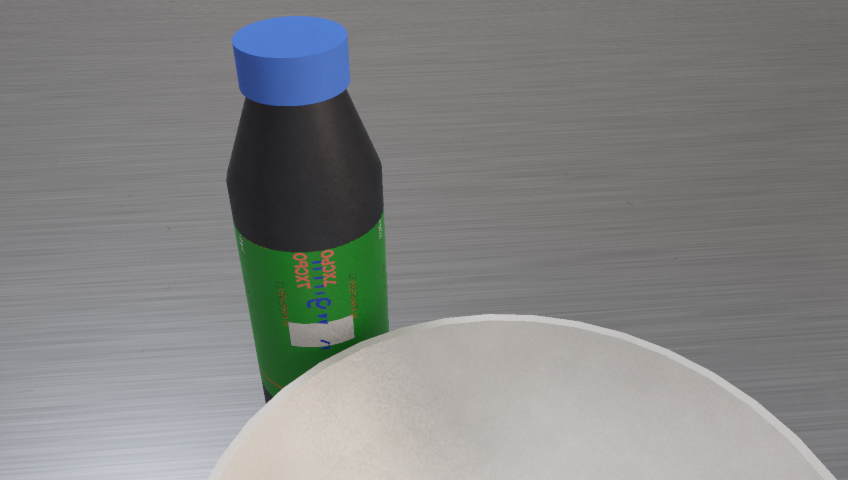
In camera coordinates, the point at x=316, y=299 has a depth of 22.8 centimeters.
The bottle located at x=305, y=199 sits 20.9 centimeters from the camera.
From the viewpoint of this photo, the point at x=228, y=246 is 35.6 centimeters away.
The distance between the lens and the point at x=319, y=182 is 20.9 centimeters.
